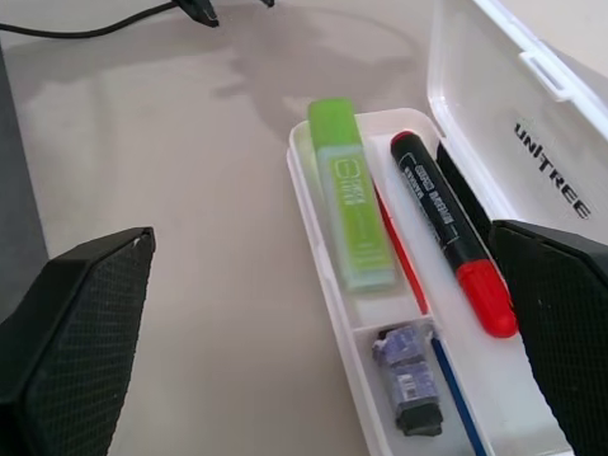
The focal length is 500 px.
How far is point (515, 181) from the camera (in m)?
0.24
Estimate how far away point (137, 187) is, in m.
0.29
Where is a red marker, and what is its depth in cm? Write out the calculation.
Pixel: (451, 234)
Opposite edges: (439, 243), (471, 227)
Span in pixels = √((471 − 439)² + (243 − 227)²) = 36 px
Physical span ≈ 1.7 cm
Depth = focal length × physical span ÷ span in pixels = 500 × 1.7 ÷ 36 = 23.6 cm
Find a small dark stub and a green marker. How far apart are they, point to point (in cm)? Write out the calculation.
Small dark stub: pixel (408, 362), depth ≈ 20.3 cm
Green marker: pixel (348, 194), depth ≈ 25.6 cm
Offset in the image plane ≈ 7.1 cm
Depth offset = 25.6 − 20.3 = 5.3 cm
Distance = √(offset in the image plane² + depth offset²) = √(7.1² + 5.3²) = 8.9 cm
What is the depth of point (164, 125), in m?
0.33
